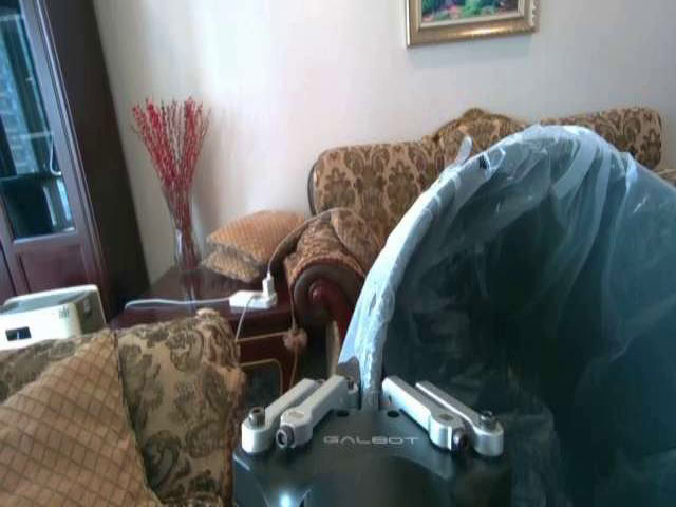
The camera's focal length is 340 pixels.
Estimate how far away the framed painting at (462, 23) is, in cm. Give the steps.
Actual size ≈ 79.0 cm
Opposite edges: (407, 23), (534, 23)
Apparent size = 534 - 407 = 127 px
Distance from the camera = focal length * actual size / apparent size = 340 * 79.0 / 127 = 211.5 cm
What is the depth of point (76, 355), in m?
0.826
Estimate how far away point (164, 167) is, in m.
1.902
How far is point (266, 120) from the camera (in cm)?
209.4
